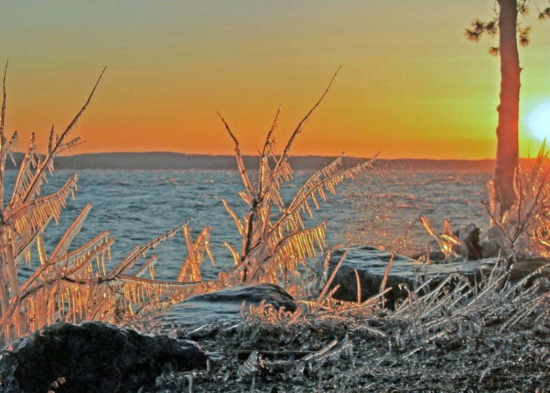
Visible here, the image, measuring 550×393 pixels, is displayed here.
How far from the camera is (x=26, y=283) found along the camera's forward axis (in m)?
4.56

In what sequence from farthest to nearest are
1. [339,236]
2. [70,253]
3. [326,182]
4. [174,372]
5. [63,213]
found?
[63,213] → [339,236] → [326,182] → [70,253] → [174,372]

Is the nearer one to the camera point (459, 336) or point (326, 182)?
point (459, 336)

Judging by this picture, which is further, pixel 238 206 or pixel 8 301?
pixel 238 206

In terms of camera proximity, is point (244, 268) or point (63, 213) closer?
point (244, 268)

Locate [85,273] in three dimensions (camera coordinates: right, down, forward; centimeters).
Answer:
(-129, 52, 470)

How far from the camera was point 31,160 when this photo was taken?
16.4ft

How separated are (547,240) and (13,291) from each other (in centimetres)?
672

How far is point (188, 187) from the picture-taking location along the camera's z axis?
76062mm

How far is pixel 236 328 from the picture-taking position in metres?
4.02

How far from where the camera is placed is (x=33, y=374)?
10.3ft

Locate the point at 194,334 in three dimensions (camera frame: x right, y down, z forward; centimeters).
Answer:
(-47, 81, 404)

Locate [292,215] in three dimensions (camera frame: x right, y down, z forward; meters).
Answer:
(0.17, 0.19, 6.73)

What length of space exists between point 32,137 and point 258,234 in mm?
2388

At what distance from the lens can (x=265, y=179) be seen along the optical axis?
6590 millimetres

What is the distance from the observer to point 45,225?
4.71m

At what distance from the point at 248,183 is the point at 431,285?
2044 mm

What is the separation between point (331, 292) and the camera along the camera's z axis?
4.37 metres

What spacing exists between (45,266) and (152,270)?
3.07 ft

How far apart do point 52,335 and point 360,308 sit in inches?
78.2

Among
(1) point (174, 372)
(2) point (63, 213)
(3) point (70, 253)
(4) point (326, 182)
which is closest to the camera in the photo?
(1) point (174, 372)

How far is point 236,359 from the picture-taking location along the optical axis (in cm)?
355

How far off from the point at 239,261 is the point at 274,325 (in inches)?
107
